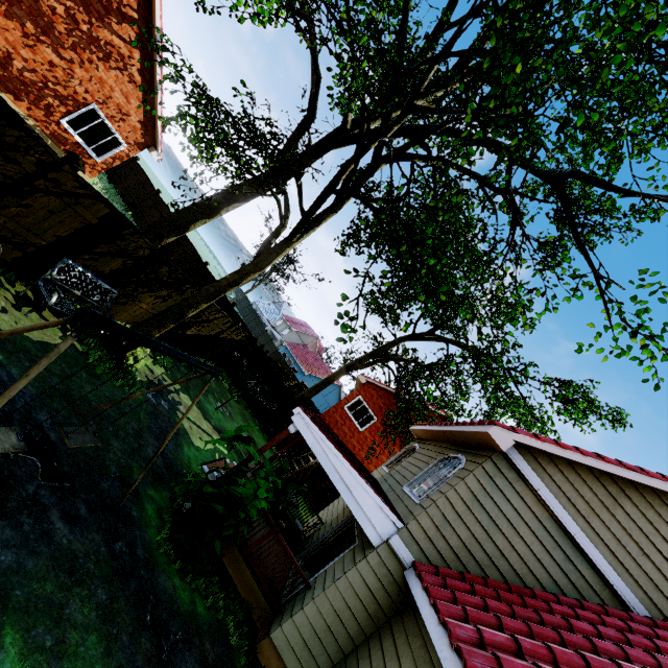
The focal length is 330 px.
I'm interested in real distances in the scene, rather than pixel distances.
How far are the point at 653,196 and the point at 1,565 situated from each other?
13057 millimetres

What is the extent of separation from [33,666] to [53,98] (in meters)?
15.7

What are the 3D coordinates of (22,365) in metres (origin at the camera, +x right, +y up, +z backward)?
(-5.05, -0.52, -5.42)

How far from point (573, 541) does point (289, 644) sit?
5812mm

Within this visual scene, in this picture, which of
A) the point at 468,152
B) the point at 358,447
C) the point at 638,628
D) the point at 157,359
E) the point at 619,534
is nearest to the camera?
the point at 468,152

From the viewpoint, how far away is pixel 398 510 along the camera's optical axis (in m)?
7.73

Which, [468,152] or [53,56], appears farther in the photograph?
[53,56]

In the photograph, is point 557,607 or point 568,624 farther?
point 557,607

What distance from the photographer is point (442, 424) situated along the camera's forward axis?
1067cm

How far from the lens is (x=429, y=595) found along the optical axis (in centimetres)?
520

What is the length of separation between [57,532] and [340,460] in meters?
4.65

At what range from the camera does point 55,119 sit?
39.8ft

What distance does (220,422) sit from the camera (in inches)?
499

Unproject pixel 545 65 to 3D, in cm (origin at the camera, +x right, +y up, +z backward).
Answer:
(385, 489, -608)

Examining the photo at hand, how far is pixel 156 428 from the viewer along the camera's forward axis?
26.3 ft

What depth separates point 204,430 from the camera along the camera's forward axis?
10.7m

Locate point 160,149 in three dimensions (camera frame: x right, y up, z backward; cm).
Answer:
(-779, 826, -1497)

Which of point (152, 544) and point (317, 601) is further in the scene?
point (317, 601)

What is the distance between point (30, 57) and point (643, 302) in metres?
19.4

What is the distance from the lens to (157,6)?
1106cm

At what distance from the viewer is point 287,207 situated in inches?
408

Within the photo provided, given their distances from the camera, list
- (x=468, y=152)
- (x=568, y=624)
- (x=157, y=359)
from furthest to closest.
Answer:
(x=157, y=359) → (x=568, y=624) → (x=468, y=152)

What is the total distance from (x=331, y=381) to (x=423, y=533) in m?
14.6
